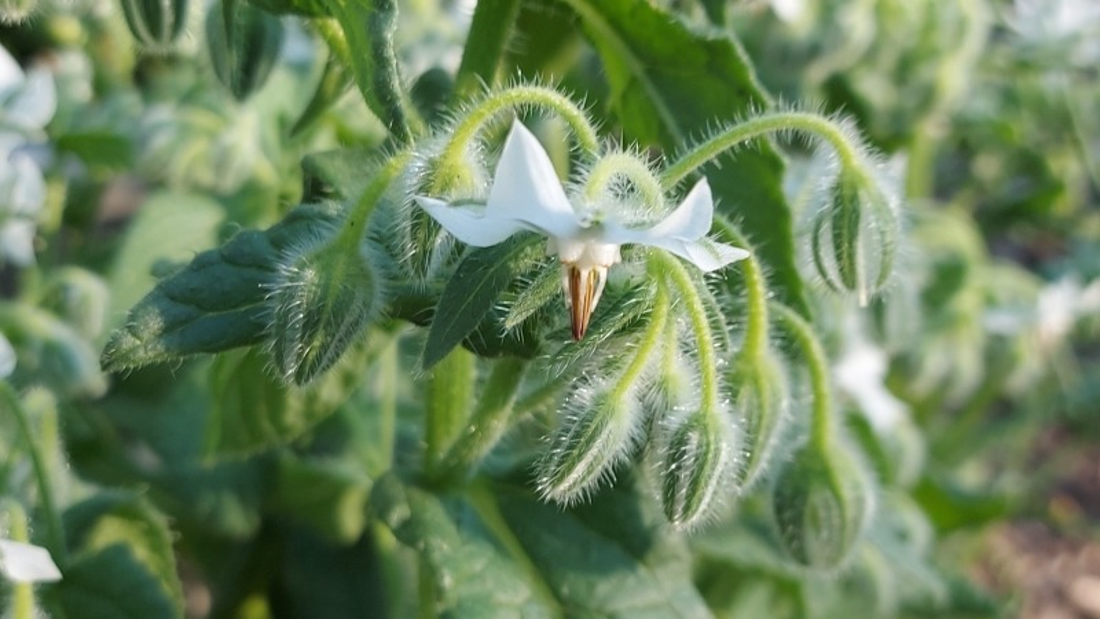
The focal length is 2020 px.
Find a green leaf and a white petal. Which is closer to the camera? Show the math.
Green leaf: at (209, 296), depth ~ 17.5 cm
White petal: at (530, 187), depth ~ 14.7 cm
Comparison: 14.7 < 17.5
Answer: white petal
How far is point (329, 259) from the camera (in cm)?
16.8
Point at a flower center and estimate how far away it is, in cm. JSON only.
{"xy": [583, 274], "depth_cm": 15.4}
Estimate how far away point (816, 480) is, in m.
0.202
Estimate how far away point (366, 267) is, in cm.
17.0
